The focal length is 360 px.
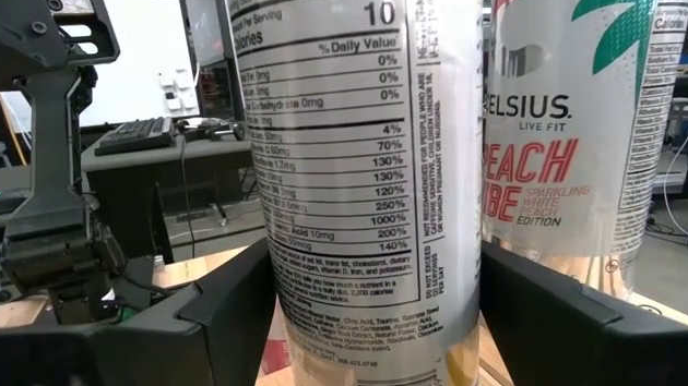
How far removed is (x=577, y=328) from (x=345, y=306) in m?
0.044

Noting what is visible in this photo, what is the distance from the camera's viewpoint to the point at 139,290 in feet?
1.506

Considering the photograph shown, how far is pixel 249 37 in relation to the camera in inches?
2.69

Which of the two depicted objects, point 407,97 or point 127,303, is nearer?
point 407,97

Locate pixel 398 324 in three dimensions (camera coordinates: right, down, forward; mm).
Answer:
(12, 28, 76)

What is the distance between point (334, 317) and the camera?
0.257 feet

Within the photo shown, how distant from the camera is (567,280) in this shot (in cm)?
7.6

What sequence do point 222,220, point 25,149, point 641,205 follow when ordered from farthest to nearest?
point 222,220 → point 25,149 → point 641,205

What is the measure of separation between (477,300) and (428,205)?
3.4 centimetres

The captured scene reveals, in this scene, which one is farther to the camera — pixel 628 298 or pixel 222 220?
pixel 222 220

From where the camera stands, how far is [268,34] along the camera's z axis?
6.5cm

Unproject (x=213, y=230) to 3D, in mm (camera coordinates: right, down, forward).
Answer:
(-1034, 298, 2815)

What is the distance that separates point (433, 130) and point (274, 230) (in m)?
0.042

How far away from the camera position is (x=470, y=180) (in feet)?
0.248

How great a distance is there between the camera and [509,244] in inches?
5.25

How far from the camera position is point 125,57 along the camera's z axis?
2464 mm

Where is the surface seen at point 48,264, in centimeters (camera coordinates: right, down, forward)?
(-29.1, 7.1, 35.0)

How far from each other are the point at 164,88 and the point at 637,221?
2.984m

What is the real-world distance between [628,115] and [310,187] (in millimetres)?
100

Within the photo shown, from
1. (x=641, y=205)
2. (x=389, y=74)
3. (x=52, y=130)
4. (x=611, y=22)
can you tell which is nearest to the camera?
(x=389, y=74)

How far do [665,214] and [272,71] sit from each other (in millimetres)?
3350

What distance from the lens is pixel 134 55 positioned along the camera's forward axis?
2.486m

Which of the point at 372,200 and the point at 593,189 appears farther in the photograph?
the point at 593,189
